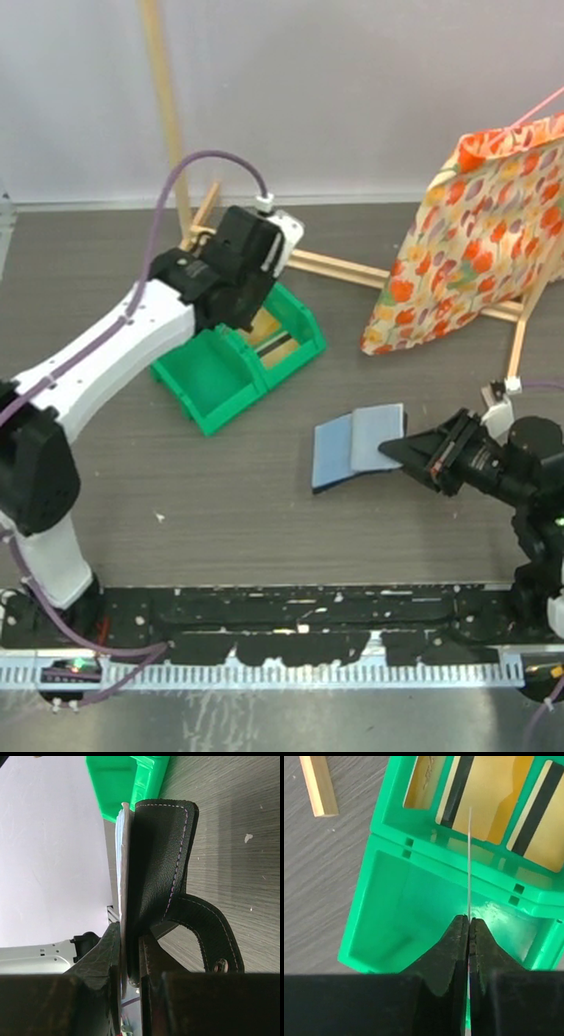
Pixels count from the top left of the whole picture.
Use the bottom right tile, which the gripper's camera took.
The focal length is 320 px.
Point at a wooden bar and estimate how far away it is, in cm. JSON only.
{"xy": [311, 761], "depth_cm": 31.4}
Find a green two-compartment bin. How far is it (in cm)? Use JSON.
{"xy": [404, 847], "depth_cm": 24.4}
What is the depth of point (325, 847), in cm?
35.5
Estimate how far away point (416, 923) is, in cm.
33.7
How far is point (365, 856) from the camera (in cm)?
25.6
